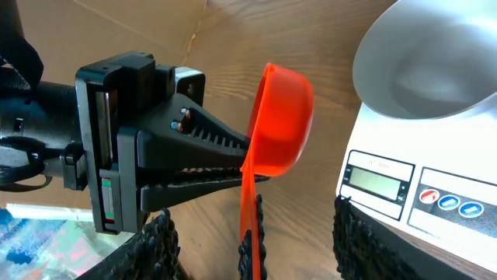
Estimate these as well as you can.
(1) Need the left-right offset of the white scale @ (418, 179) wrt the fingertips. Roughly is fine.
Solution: 0.16 m to the right
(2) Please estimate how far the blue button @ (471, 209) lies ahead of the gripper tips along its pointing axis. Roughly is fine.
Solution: 0.08 m
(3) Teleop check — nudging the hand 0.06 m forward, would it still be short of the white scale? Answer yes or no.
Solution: yes
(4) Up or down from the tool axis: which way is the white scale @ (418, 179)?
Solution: down
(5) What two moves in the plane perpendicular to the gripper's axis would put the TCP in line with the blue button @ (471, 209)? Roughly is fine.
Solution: 0.18 m to the right, 0.06 m down
